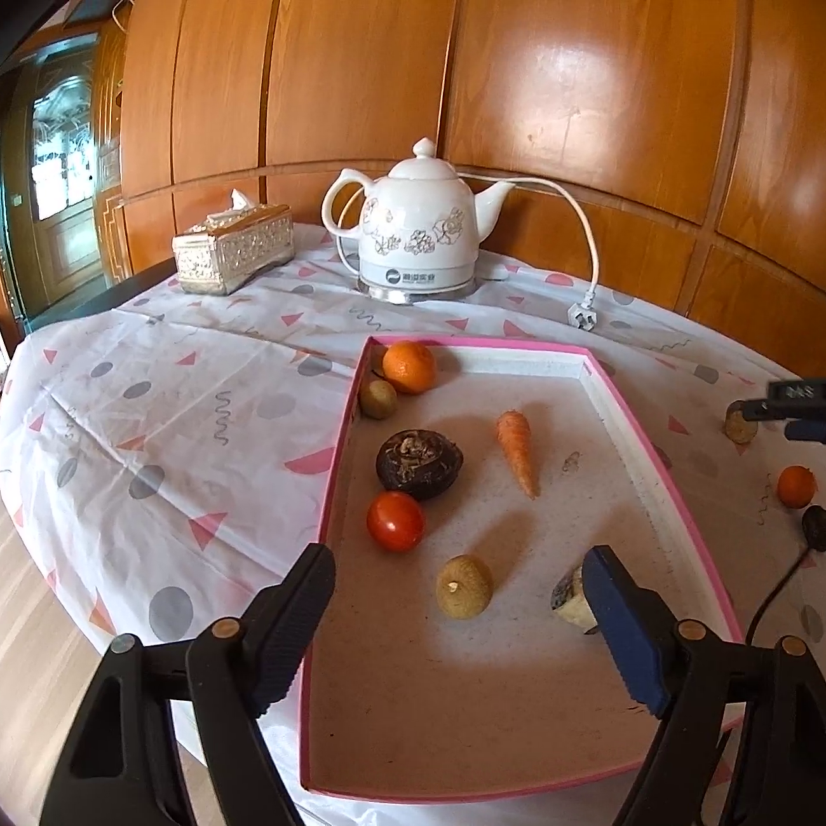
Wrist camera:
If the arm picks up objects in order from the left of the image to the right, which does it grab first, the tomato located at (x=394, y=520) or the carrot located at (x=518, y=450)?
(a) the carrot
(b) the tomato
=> b
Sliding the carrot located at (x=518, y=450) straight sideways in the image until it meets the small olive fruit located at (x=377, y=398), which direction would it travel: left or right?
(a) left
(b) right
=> a
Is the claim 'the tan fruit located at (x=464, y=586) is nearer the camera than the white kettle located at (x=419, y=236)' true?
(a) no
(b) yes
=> b
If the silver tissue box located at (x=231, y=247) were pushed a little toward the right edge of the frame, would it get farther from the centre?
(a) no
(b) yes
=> a
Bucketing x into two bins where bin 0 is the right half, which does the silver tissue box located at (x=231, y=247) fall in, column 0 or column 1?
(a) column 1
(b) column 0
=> a
